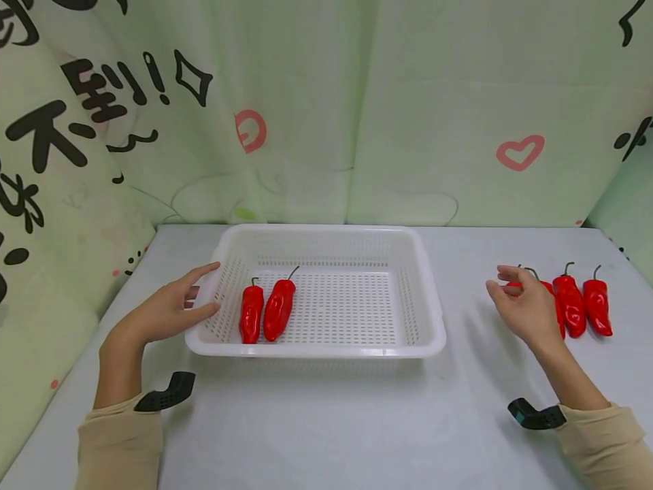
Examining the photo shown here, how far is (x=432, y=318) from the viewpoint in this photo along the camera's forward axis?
461 mm

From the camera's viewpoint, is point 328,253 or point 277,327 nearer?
point 277,327

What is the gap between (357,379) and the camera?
497 millimetres

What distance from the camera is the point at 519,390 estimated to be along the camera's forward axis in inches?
18.88

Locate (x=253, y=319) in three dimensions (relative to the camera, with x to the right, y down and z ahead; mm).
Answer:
(-117, 132, 536)

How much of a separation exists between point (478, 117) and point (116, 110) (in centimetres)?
63.2

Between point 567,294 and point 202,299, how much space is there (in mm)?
613

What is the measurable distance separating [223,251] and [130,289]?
0.227 meters

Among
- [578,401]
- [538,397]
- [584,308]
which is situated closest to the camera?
[578,401]

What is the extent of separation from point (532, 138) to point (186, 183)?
2.243 feet

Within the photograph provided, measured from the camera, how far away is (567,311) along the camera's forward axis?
0.552m

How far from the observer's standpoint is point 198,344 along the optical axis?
44.1 centimetres

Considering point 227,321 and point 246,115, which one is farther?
point 246,115

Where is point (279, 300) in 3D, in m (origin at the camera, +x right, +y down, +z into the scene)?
(-0.079, 0.103, 0.562)

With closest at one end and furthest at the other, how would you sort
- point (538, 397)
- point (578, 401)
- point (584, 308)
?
point (578, 401)
point (538, 397)
point (584, 308)

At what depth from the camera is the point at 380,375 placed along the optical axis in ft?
1.651

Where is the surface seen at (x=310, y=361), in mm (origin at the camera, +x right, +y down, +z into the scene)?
(-25, 199, 512)

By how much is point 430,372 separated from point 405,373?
38 millimetres

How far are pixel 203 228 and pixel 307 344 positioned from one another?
0.410 metres

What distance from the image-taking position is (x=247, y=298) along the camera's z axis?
567mm

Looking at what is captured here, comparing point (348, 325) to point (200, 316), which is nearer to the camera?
point (200, 316)

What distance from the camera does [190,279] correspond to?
476 mm

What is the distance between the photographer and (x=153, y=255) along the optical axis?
69.3 cm
